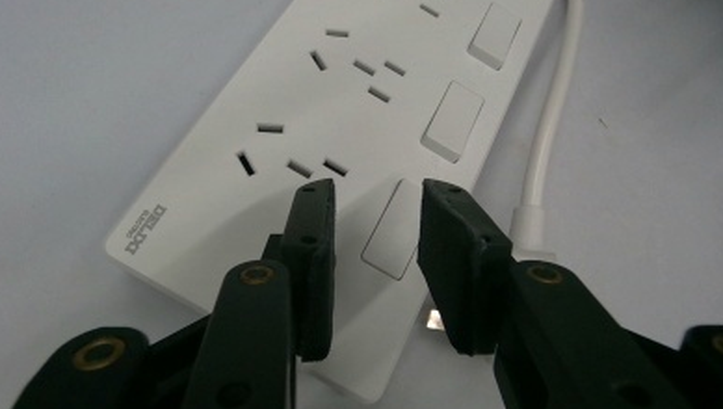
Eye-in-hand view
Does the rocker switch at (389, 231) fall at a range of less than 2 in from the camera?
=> Nope
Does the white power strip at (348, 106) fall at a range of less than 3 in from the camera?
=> Nope
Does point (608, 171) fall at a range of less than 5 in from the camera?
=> Nope
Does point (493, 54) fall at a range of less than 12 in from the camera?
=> Yep
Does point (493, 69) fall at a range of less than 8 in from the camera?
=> Yep
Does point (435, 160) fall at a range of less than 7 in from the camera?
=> Yep
